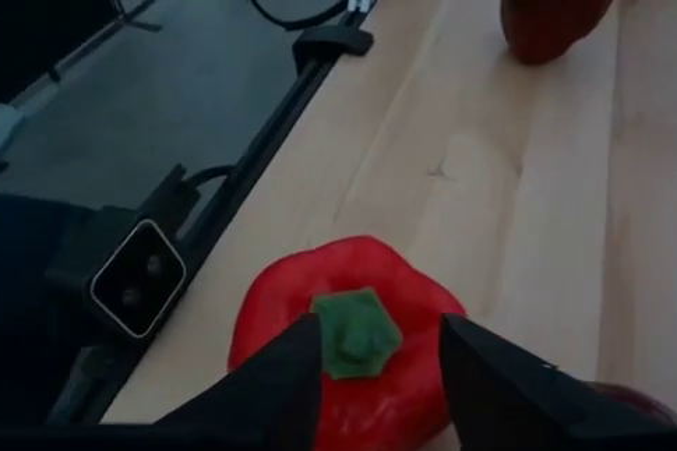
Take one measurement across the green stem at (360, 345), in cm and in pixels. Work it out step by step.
Actual size ≈ 2.4 cm
Opposite edges: (349, 291), (367, 377)
Size in the image = √((367 − 349)² + (377 − 291)²) = 88 px
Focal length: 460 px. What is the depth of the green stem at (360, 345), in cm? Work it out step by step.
Depth = focal length × actual size ÷ size in the image = 460 × 2.4 ÷ 88 = 12.5 cm
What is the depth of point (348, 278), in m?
0.136
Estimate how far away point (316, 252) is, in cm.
14.3
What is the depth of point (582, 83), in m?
0.307
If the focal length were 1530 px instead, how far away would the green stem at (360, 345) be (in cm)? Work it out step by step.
Depth = focal length × actual size ÷ size in the image = 1530 × 2.4 ÷ 88 = 41.7 cm
